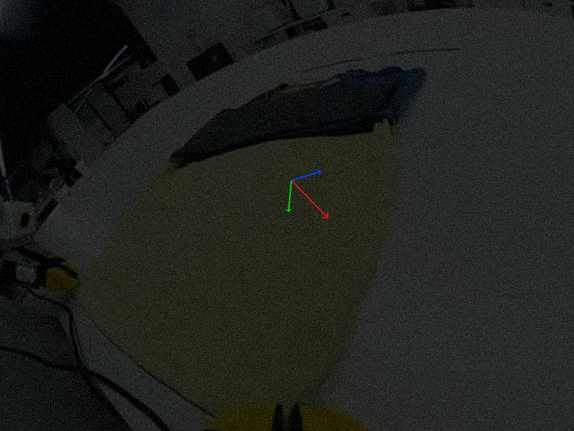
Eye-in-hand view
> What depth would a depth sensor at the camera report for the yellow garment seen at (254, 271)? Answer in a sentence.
The distance from the camera to the yellow garment seen at (254, 271) comes out to 18.1 cm.
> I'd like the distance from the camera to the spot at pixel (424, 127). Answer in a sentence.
Along the camera's viewing axis, the spot at pixel (424, 127) is 22.7 cm out.
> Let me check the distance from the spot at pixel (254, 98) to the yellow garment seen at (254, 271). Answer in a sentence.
Measured in 3D, the distance from the spot at pixel (254, 98) to the yellow garment seen at (254, 271) is 40.1 cm.
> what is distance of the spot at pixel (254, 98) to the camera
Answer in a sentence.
Looking through the camera, the spot at pixel (254, 98) is about 49.6 cm away.
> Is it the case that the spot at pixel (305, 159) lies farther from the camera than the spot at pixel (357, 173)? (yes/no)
Yes
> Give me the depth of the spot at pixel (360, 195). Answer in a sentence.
Along the camera's viewing axis, the spot at pixel (360, 195) is 19.1 cm out.
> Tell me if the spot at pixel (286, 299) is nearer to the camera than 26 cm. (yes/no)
Yes
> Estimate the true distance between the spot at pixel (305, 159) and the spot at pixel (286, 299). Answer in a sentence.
Taking depth into account, the spot at pixel (305, 159) and the spot at pixel (286, 299) are 13.8 cm apart.
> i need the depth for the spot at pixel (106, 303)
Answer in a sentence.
The distance from the camera to the spot at pixel (106, 303) is 24.4 cm.
